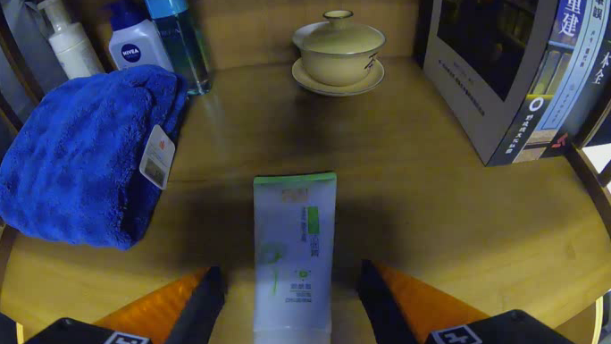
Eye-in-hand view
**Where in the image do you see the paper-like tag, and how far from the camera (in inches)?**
157,157, 9 inches

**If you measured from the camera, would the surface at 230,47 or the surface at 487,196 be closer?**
The surface at 487,196

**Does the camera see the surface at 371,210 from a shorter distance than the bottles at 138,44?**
Yep

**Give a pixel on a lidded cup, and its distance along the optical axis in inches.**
338,53, 10 inches

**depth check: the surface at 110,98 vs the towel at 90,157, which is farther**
The surface at 110,98

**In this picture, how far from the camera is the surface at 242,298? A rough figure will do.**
6 inches

